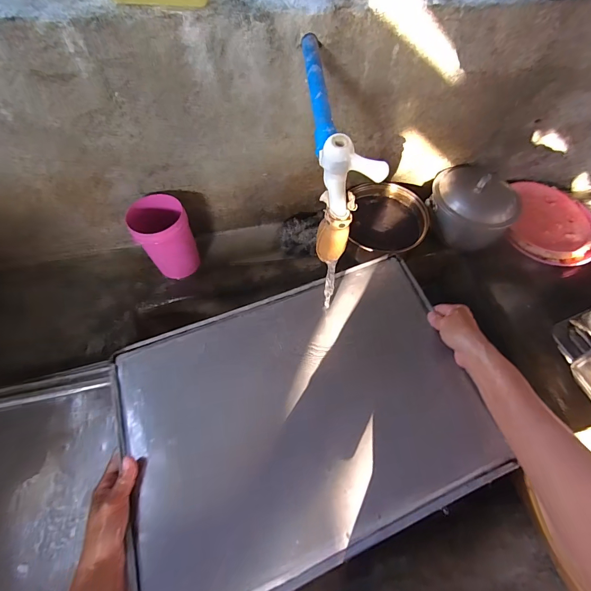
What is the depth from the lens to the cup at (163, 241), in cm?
62.0
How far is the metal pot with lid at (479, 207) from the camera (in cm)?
71.1
